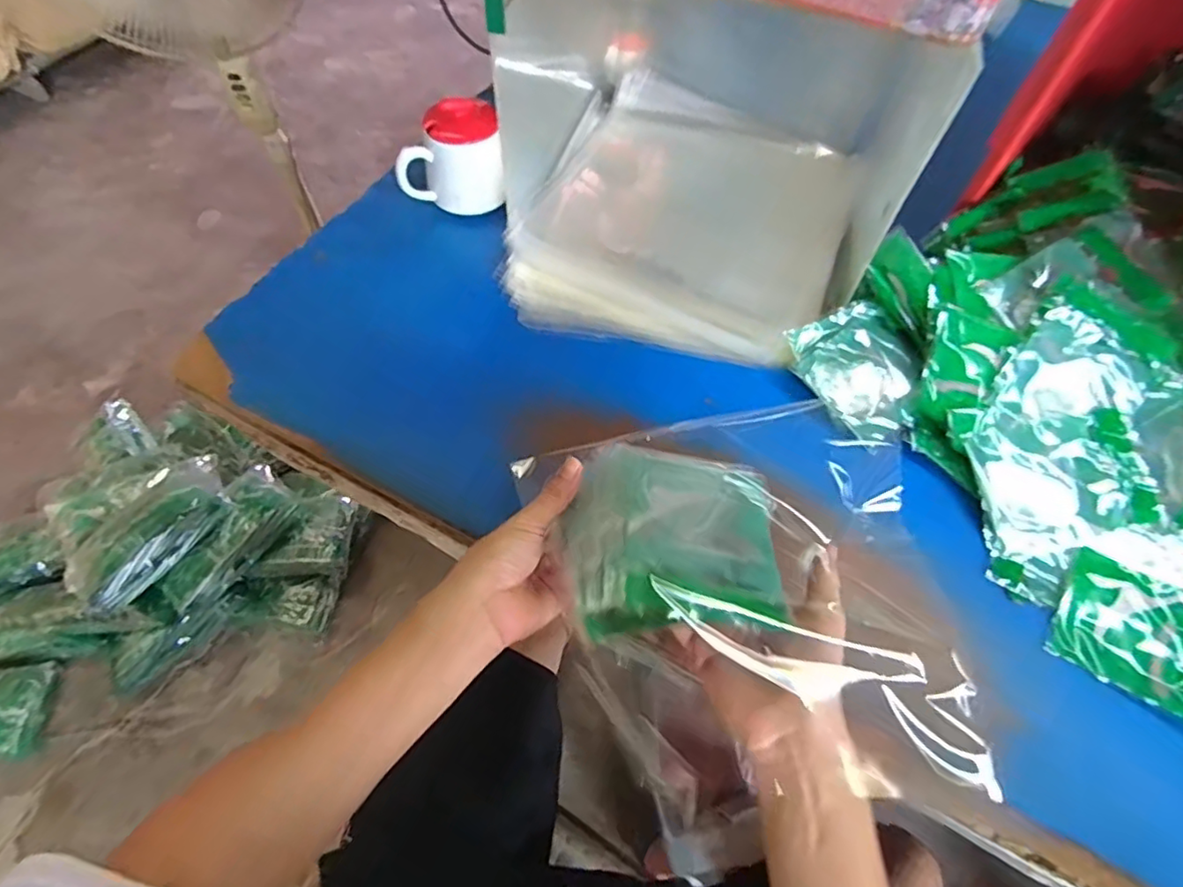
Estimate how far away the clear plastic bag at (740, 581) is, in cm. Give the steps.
Opposite edges: (639, 431), (761, 856)
Real size ≈ 28.8 cm
Size in pixels = √((761 − 639)² + (856 − 431)²) = 442 px
Focal length ≈ 590 px
Depth = focal length × real size / size in pixels = 590 × 28.8 / 442 = 38.4 cm
